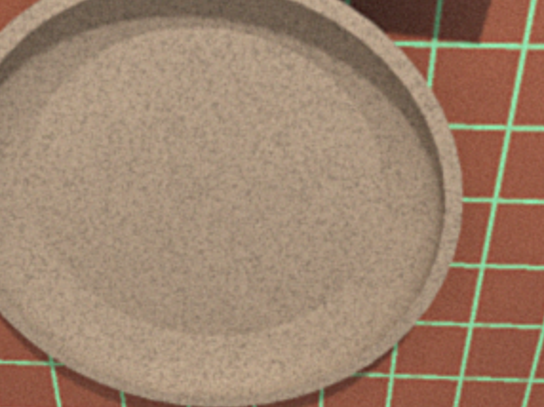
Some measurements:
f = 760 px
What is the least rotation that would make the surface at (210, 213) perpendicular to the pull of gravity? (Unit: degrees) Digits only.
0
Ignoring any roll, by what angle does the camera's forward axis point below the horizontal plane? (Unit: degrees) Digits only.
59
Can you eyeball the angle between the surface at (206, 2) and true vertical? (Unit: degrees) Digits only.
64
